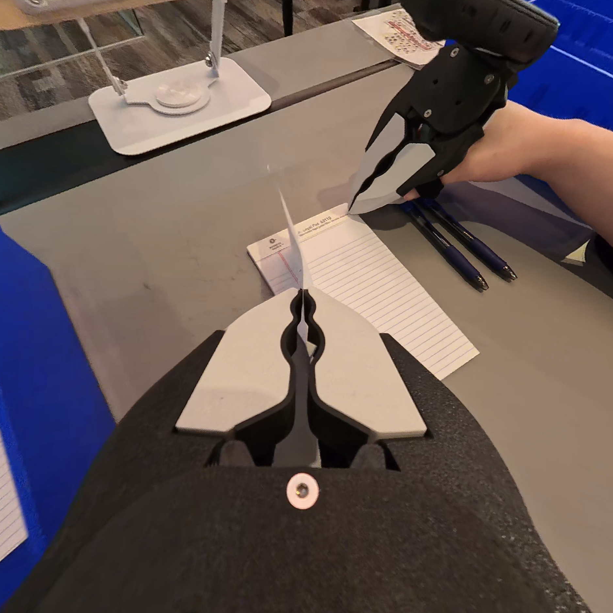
(1) Say how far the loose lined sheet seen at 292,237 is from the printed card seen at 399,37.
Solution: roughly 0.548 m
(2) Say how far the blue bin seen at 26,332 is from the white lined notepad seen at 372,291.
Solution: roughly 0.255 m
(3) Say how far the spot at 152,122 is from the spot at 217,368.
Solution: roughly 0.422 m
(4) Say how far the spot at 221,105 is from the spot at 73,446.
Solution: roughly 0.430 m
(5) Say how far the spot at 578,266 is from the spot at 233,586.
Solution: roughly 0.384 m
(6) depth of the white lined notepad seen at 372,291
Solution: Roughly 0.254 m from the viewpoint.
(7) please estimate depth for the spot at 221,337
Solution: The depth is 0.092 m.
(8) Tell me how far into the scene the blue bin seen at 26,332 sits, measured from the camera.
Solution: Approximately 0.161 m.
